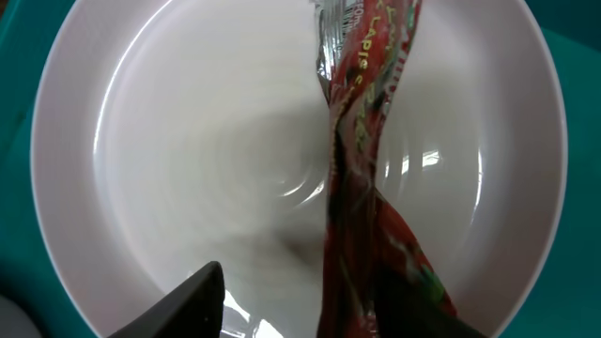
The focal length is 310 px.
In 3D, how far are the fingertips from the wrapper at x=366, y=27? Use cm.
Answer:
~8.0 centimetres
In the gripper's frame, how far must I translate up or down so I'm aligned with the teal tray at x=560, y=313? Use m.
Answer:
0.021 metres down
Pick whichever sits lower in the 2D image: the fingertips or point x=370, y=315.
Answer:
point x=370, y=315
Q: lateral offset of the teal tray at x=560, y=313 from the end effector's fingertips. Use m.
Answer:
0.093 metres right
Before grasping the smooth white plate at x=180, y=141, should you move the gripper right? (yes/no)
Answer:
no
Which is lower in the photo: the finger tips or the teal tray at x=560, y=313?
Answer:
the teal tray at x=560, y=313
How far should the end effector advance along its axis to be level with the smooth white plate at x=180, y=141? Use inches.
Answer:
~1.8 inches
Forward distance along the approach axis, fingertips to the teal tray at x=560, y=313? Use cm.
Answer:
~0.5 centimetres
